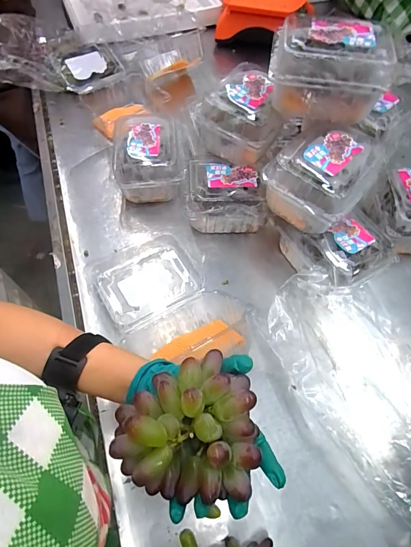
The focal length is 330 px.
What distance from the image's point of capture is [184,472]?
0.254 m

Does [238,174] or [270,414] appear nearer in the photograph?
[270,414]

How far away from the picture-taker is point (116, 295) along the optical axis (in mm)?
582

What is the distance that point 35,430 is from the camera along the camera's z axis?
0.193 m

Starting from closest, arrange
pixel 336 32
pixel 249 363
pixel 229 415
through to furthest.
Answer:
1. pixel 229 415
2. pixel 249 363
3. pixel 336 32

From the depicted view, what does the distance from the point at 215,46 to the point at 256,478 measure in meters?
1.204

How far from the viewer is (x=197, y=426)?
239 millimetres

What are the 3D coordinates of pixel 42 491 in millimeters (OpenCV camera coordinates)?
(-89, 119, 177)

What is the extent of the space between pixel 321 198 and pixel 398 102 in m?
0.275

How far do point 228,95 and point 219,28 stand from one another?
2.234 ft

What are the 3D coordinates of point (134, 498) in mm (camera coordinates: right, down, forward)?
(-95, 302, 437)

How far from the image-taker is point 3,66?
0.670 metres

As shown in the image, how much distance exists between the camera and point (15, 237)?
1.645 meters

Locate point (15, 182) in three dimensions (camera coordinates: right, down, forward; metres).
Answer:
(-1.108, -0.532, 1.898)

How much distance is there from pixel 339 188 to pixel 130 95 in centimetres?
67.9

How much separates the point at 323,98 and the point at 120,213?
0.436 meters

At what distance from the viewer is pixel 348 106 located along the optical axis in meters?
0.510

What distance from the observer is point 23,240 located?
1651 mm

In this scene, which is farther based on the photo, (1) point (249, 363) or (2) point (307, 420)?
(2) point (307, 420)

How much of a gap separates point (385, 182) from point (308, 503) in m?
0.587

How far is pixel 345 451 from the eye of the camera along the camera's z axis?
0.471m

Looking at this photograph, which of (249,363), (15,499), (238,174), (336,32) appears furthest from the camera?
(238,174)

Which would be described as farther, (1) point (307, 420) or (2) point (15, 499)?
(1) point (307, 420)
